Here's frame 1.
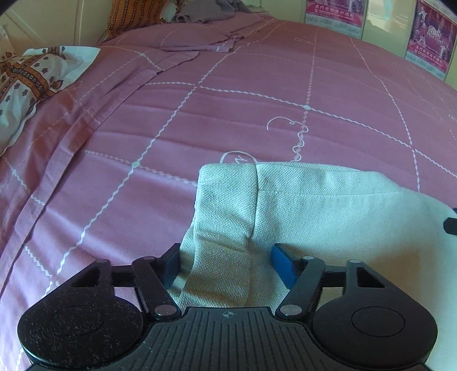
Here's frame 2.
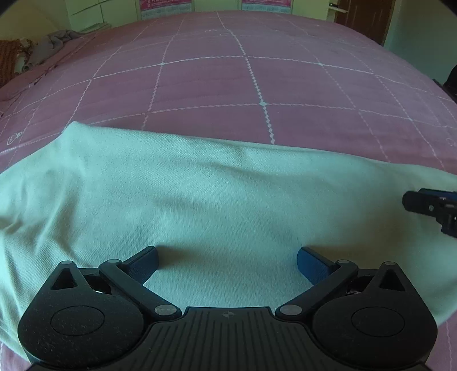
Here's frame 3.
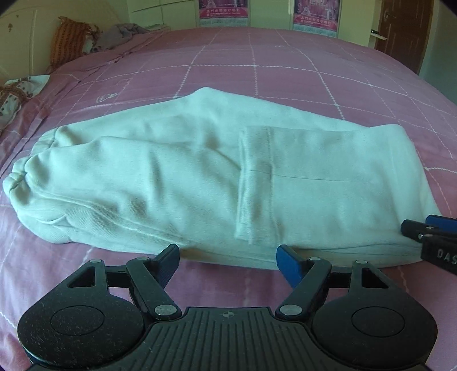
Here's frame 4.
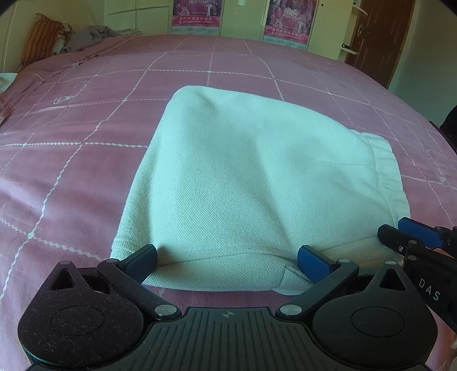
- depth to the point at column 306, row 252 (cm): 12.8
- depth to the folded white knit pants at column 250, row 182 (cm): 17.8
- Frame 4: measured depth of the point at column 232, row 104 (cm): 25.5
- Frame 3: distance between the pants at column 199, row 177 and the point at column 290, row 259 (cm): 12.7
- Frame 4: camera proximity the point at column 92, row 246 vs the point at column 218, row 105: point at column 92, row 246
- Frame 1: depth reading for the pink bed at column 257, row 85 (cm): 26.1
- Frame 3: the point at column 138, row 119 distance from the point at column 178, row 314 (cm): 30.6
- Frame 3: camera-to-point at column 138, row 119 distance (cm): 29.3
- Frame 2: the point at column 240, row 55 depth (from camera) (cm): 33.9
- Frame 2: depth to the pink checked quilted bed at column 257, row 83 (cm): 28.8
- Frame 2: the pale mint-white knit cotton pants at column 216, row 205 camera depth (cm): 16.7
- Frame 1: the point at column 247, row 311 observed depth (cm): 6.3
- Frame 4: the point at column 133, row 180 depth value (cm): 19.0
